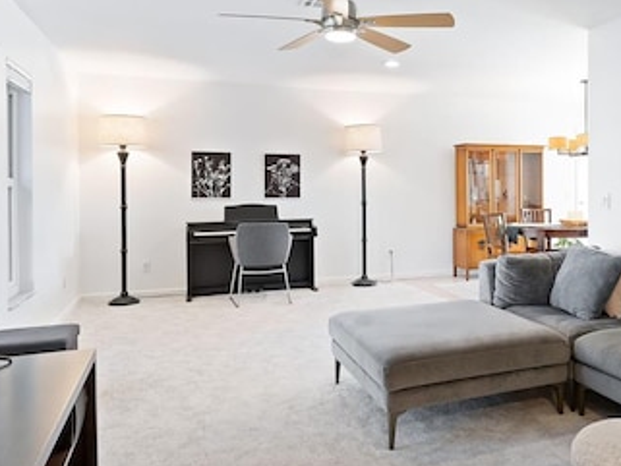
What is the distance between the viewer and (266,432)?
2961 millimetres

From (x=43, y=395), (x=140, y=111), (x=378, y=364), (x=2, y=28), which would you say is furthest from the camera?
(x=140, y=111)

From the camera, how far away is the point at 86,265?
6702 mm

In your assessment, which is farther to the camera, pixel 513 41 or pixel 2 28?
pixel 513 41

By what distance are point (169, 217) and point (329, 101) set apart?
2245mm

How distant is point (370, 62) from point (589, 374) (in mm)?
3720

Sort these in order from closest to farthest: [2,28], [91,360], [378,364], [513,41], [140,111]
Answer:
[91,360] → [378,364] → [2,28] → [513,41] → [140,111]

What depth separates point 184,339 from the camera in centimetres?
485

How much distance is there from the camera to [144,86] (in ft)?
21.7

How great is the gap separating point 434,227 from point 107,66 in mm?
4092

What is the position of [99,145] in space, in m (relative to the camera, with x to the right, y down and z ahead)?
(-2.14, -0.94, 6.62)

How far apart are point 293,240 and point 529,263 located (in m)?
3.60

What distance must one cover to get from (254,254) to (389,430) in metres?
3.53

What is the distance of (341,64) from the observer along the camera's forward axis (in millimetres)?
5686

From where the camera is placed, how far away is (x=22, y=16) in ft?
13.9

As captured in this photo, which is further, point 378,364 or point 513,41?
point 513,41

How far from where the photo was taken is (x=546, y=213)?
7331 mm

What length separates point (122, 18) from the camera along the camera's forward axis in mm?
4357

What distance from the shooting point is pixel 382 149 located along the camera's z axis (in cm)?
709

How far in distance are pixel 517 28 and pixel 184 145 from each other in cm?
398

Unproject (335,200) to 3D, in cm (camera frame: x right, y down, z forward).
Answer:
(34, -41, 715)

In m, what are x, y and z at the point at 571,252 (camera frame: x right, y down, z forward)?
(1.65, 0.13, 3.47)
